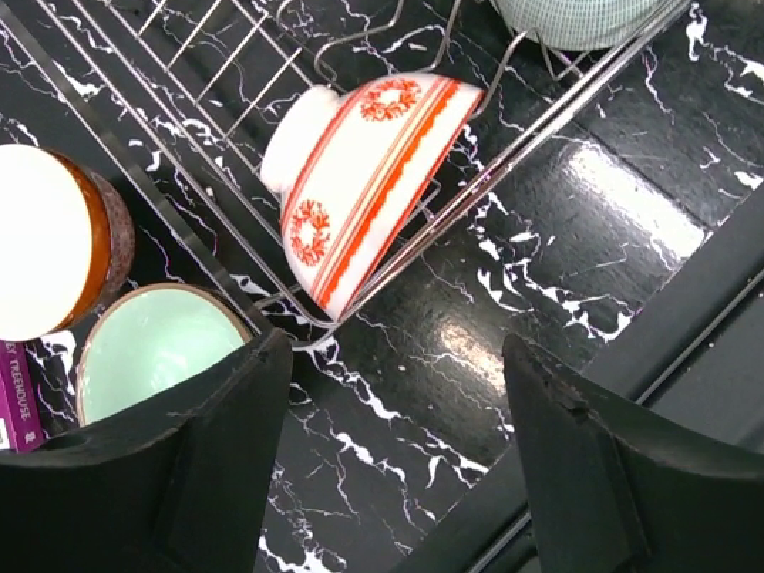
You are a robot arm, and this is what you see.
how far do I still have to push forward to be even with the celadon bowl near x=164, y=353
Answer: ~0.095 meters
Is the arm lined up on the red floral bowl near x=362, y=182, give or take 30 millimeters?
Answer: yes
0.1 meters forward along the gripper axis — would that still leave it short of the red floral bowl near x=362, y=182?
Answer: no
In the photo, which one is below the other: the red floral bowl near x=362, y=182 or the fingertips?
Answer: the fingertips
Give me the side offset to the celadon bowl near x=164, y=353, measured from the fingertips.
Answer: left by 0.146 meters
